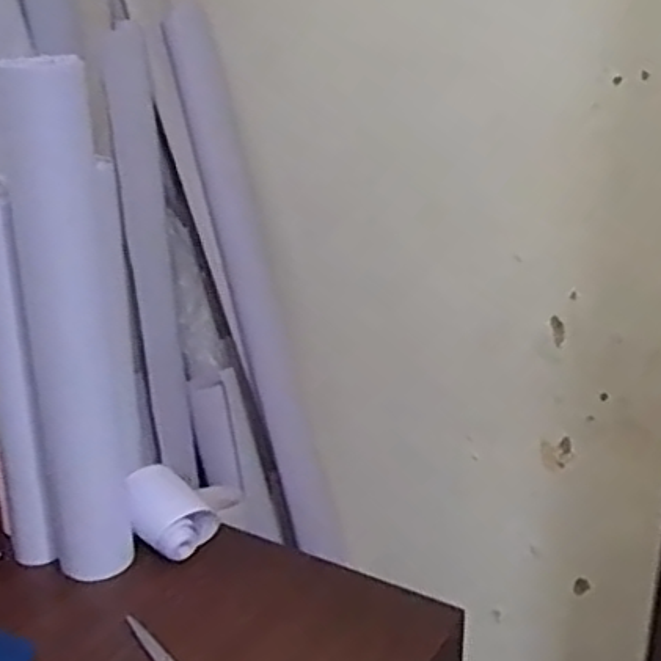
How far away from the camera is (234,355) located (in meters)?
1.205

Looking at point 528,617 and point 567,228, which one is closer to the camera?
point 567,228

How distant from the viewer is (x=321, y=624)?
2.725ft

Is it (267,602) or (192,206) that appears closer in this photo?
(267,602)

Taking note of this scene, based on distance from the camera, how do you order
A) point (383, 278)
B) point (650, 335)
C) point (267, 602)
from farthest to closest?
point (383, 278) > point (650, 335) > point (267, 602)

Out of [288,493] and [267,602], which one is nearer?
[267,602]

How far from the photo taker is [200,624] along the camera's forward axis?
831mm

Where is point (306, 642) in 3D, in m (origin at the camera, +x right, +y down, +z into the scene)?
(-0.021, 0.278, 0.813)

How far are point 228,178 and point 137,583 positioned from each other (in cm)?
54.7

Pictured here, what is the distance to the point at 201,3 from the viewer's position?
1.122 metres

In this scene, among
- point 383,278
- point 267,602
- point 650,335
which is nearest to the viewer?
point 267,602

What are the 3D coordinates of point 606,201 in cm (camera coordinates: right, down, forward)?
(29.5, -13.8, 97.6)

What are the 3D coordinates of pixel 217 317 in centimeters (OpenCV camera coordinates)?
(-15.2, -1.7, 121.3)

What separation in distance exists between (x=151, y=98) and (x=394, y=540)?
65.4 centimetres

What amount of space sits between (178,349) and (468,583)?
19.21 inches

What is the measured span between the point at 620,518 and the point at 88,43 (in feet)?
2.623

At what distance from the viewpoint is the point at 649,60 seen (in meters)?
0.906

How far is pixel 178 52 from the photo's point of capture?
3.683ft

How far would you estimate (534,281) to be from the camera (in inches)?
41.22

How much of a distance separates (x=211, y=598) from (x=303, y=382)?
38.9 cm

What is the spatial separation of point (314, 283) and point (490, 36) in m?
0.363

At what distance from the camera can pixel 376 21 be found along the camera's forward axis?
3.675 feet

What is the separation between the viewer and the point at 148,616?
83.8cm
